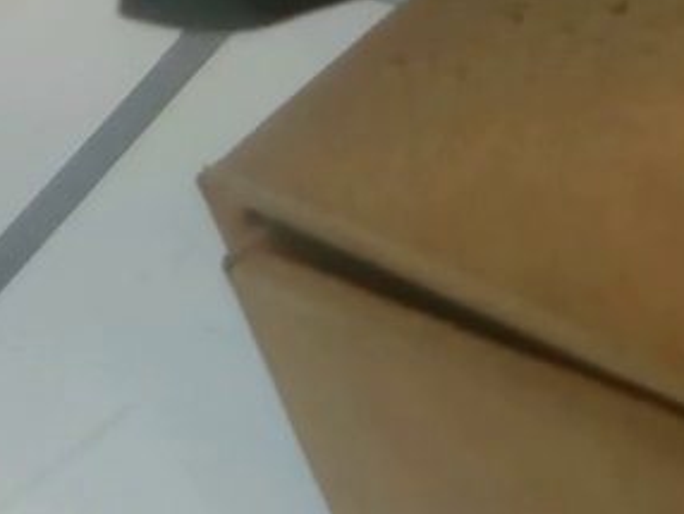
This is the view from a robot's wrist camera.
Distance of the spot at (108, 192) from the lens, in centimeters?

Roughly 72.4 cm from the viewpoint.

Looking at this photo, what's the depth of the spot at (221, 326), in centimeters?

It's about 61.5 cm away.

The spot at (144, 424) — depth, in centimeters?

58.6 cm or so.

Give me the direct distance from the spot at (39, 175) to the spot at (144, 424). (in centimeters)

They're about 20.8 cm apart.

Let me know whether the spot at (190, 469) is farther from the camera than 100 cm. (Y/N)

N

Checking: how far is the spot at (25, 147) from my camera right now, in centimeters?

Depth: 77.2 cm.

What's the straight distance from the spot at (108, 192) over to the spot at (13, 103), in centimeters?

~12.2 cm

